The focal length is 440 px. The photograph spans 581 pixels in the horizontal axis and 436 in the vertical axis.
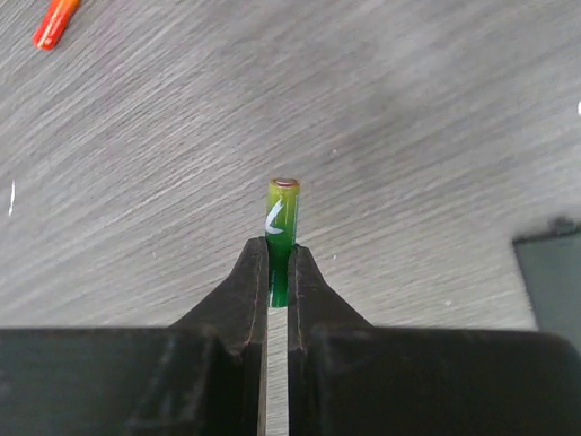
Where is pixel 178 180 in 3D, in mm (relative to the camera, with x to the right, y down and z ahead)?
(-57, -20, 227)

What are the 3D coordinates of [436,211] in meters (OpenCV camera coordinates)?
(0.060, -0.003, 0.183)

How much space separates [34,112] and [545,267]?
272 mm

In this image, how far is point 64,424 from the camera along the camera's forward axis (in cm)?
3.1

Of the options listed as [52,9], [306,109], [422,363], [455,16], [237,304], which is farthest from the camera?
[52,9]

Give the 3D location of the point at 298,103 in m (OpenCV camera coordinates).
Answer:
(0.003, -0.050, 0.192)

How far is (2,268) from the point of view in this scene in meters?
0.30

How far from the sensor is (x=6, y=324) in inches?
12.46

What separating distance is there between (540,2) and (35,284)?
1.037 feet

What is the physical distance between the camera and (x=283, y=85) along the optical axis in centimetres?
19.3

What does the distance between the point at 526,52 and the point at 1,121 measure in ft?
0.93

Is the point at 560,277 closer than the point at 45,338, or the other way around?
the point at 45,338

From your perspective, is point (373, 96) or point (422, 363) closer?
point (422, 363)

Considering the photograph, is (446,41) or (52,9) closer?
(446,41)

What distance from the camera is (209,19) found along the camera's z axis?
0.20 meters

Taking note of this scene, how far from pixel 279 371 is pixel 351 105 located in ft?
0.46

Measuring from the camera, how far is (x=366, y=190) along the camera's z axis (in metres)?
0.19

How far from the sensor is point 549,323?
0.573 ft

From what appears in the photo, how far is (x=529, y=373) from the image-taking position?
0.03 m

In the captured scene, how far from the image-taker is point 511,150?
0.17m

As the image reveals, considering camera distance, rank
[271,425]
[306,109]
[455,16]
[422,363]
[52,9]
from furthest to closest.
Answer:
1. [271,425]
2. [52,9]
3. [306,109]
4. [455,16]
5. [422,363]

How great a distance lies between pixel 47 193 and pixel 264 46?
166 millimetres
